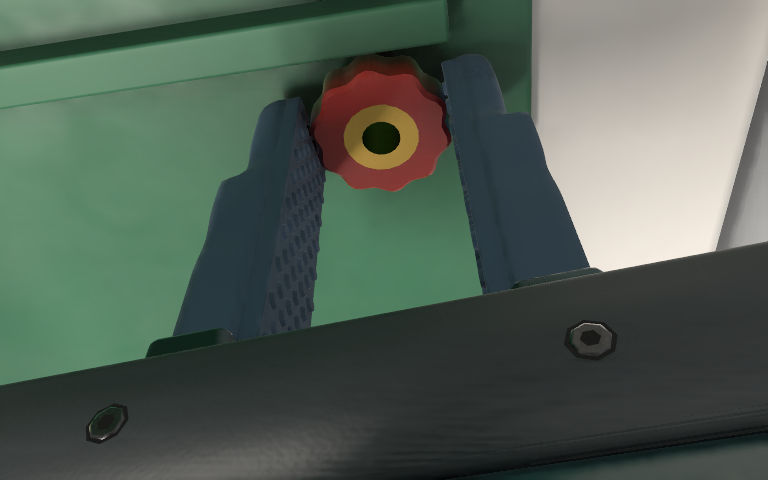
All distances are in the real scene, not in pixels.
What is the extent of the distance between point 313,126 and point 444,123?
0.029 m

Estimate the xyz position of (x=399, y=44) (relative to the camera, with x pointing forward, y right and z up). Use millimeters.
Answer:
(136, 3, 42)

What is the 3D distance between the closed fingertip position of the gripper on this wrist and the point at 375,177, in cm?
1.5

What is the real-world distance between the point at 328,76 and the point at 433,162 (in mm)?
31

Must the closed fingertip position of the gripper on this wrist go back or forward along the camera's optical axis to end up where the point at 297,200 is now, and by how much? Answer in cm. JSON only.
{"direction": "back", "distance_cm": 2.7}

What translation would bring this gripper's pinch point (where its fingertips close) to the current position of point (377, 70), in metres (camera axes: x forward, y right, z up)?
(-0.016, -0.001, 0.006)

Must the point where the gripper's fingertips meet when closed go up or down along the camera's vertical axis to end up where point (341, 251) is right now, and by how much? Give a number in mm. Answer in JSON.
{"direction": "down", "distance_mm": 33}

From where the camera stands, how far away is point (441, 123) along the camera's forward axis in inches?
5.54

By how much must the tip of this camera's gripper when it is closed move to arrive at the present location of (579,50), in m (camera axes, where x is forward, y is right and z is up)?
(0.007, 0.050, 0.018)

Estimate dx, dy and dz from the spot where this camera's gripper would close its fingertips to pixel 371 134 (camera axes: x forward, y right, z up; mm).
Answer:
(1, -2, -4)

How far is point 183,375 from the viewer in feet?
0.227

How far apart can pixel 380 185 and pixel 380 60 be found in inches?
1.16

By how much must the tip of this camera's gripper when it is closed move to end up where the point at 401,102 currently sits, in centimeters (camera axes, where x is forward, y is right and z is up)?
(-1.3, 0.5, 0.0)

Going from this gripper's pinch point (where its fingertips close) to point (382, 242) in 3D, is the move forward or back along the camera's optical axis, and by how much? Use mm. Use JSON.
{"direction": "forward", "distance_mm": 37}

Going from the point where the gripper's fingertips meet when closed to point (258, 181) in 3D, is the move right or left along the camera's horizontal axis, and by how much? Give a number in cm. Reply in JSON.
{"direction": "left", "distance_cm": 2.3}

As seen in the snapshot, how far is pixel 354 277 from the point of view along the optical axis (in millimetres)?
196

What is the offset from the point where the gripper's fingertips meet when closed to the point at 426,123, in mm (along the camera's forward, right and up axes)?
(-9, 10, -4)

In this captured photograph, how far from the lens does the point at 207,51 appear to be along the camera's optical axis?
0.445ft

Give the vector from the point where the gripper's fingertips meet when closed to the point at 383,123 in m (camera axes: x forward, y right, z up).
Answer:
(0.006, 0.001, -0.001)

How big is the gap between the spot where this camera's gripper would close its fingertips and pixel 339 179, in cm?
2.7
